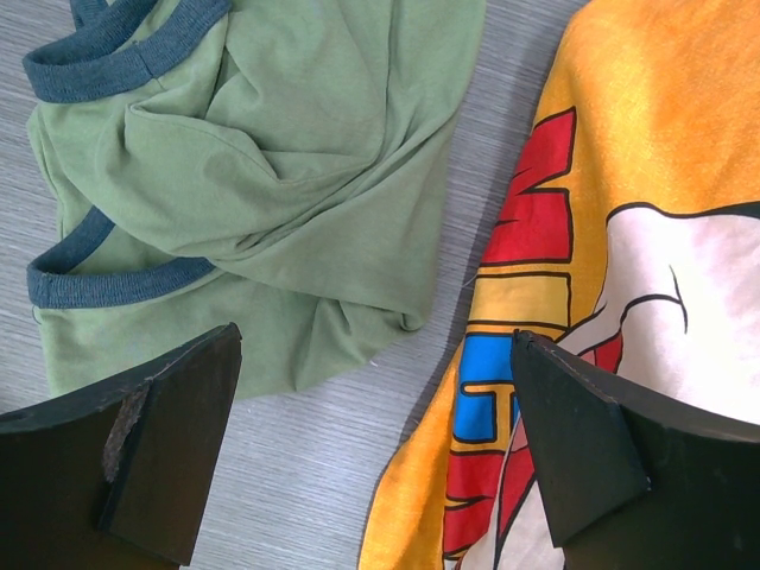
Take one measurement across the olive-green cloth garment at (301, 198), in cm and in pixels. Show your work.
Real size ≈ 20.8 cm
Edge pixels: (57, 198), (443, 198)
Size in the image = 443 − 57 = 386 px
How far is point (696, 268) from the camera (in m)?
0.156
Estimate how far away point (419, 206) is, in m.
0.245
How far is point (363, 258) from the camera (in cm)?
23.8
